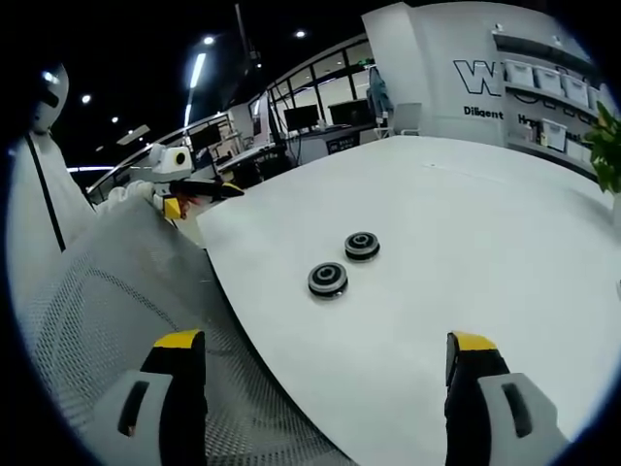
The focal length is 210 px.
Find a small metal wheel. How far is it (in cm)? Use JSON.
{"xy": [328, 277], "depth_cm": 21.1}
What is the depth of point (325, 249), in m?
0.28
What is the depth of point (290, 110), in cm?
241.4
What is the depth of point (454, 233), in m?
0.24
